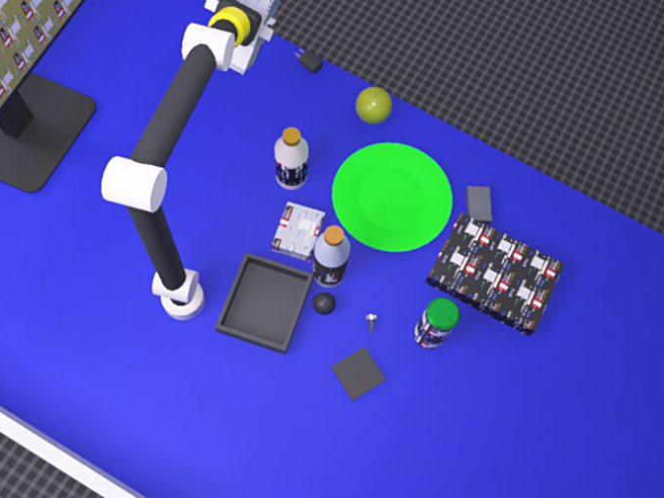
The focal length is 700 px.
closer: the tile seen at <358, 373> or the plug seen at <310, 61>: the tile
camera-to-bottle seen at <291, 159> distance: 1.2m
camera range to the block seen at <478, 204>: 1.3m
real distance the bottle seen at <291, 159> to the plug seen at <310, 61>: 0.3m
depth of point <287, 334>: 1.2m
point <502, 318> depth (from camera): 1.2m
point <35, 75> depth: 1.4m
